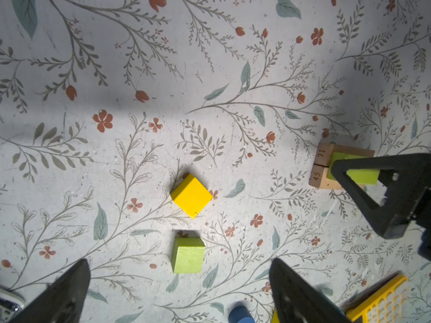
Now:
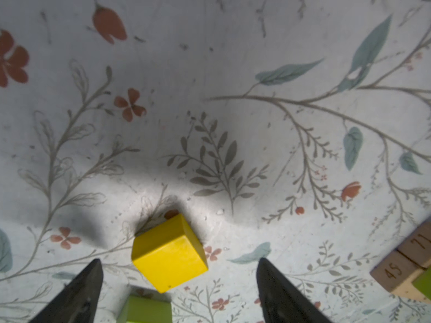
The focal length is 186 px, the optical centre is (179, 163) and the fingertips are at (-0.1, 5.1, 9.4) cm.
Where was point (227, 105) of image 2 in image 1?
[196, 113]
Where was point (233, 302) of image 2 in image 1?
[237, 228]
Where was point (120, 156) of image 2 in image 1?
[155, 150]
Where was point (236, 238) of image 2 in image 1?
[223, 181]
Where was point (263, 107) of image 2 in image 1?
[212, 109]
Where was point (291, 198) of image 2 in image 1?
[242, 149]
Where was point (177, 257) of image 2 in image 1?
[195, 190]
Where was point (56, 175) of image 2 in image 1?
[127, 168]
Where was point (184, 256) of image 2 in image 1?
[199, 189]
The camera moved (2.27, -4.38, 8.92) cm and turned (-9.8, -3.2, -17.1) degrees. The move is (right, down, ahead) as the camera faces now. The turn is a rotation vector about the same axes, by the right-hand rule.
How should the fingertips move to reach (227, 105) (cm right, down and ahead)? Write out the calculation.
Same point in image 1: (196, 113)
Lens distortion: small, but non-square pixels can throw off triangulation
Depth ≈ 8.2 cm
Right of the camera = (x − centre x) × depth / focal length = (227 − 179) × 8.2 / 186 = 2.1 cm
Down from the camera = (y − centre y) × depth / focal length = (105 − 163) × 8.2 / 186 = -2.6 cm
Offset = (right, down, depth) − fingertips = (2.1, -2.6, 8.2) − (-0.1, 5.1, 9.4) = (2.2, -7.7, -1.2) cm
Between the fingers? no
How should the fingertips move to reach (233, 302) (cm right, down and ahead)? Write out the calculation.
Same point in image 1: (237, 228)
Lens distortion: small
Without the rotation = (237, 228) rotated by (9.8, 3.2, 17.1) degrees = (229, 210)
Disparity in y = 210 − 302 = -92 px
Pixels from centre = 210 − 163 = 47 px
Depth = (focal length × move down − pixels from centre × move ahead) / disparity = (186 × (-4.38) − 47 × 8.92) / (-92) = (-814.68 − 419.24) / (-92) = -1233.92 / (-92) = 13.4 cm
Right of the camera ≈ 3.9 cm
Down from the camera ≈ 9.4 cm
Offset = (right, down, depth) − fingertips = (3.9, 9.4, 13.4) − (-0.1, 5.1, 9.4) = (4.0, 4.3, 4.0) cm
Between the fingers? no
